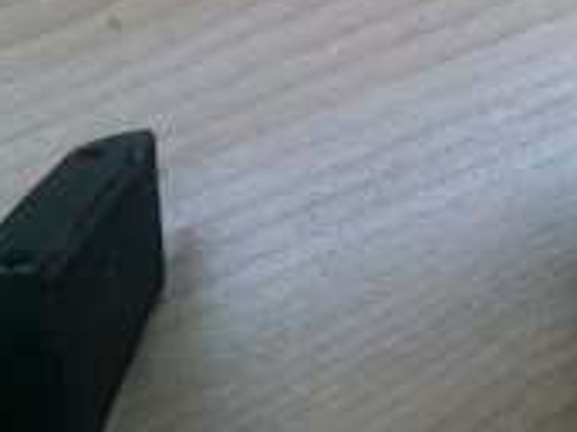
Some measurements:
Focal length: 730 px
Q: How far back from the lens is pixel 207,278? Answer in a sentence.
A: The camera sees pixel 207,278 at a depth of 108 mm.
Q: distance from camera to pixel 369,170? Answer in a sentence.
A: In camera coordinates, pixel 369,170 has a depth of 114 mm.
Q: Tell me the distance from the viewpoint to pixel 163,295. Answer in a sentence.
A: From the lens, pixel 163,295 is about 109 mm away.
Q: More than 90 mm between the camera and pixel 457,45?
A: Yes
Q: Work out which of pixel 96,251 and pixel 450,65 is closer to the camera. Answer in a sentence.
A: Between pixel 96,251 and pixel 450,65, the one closer to the camera is pixel 96,251.
